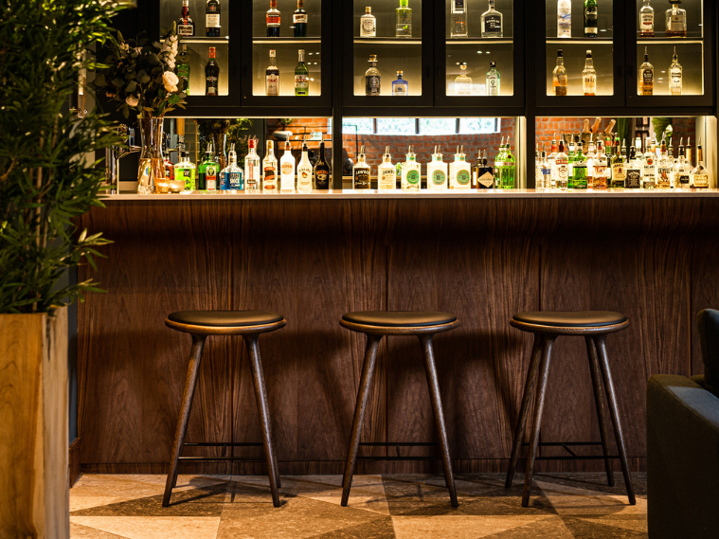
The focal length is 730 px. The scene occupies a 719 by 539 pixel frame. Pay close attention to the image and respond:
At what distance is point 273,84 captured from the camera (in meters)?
4.14

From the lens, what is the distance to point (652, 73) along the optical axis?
4.18m

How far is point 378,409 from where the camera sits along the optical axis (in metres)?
2.75

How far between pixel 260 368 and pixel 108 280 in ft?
2.48

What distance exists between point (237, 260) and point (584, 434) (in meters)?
1.47

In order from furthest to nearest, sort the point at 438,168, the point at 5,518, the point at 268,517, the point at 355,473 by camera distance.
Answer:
the point at 438,168 → the point at 355,473 → the point at 268,517 → the point at 5,518

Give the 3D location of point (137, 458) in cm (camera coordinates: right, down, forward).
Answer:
(-83, 71, 276)

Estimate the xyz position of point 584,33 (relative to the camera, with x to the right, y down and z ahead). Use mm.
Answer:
(1299, -1365, 4190)

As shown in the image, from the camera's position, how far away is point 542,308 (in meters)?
2.76

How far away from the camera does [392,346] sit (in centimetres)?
276

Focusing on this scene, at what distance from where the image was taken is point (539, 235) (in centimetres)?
269

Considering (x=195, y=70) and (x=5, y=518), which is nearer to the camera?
(x=5, y=518)

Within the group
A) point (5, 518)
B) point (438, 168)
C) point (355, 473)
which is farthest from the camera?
point (438, 168)

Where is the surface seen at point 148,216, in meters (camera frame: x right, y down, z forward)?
(-0.75, -0.19, 2.60)

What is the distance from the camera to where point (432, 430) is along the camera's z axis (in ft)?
9.03

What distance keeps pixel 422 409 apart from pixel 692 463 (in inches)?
52.1

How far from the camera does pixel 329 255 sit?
2.75 m

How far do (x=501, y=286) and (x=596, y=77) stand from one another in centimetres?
205

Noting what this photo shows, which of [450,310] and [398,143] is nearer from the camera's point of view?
[450,310]

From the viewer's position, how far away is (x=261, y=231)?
2.64 metres

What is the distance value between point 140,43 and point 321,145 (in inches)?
52.2

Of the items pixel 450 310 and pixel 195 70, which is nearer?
pixel 450 310

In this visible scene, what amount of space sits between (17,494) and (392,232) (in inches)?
63.5
